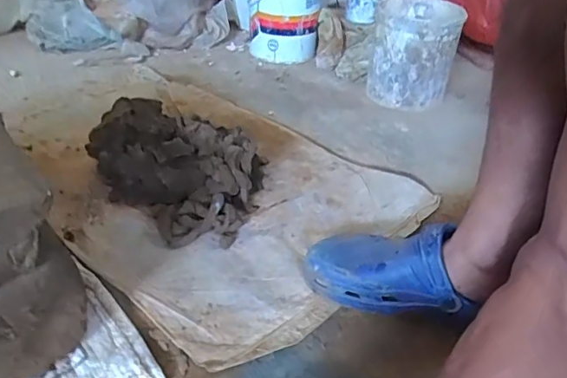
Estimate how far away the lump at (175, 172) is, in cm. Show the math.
Edge pixels: (85, 146), (256, 206)
Actual span ≈ 26.5 cm
Span in the image = √((256 - 85)² + (206 - 146)²) = 181 px
Focal length ≈ 490 px
Depth = focal length × actual span / span in the image = 490 × 26.5 / 181 = 71.7 cm
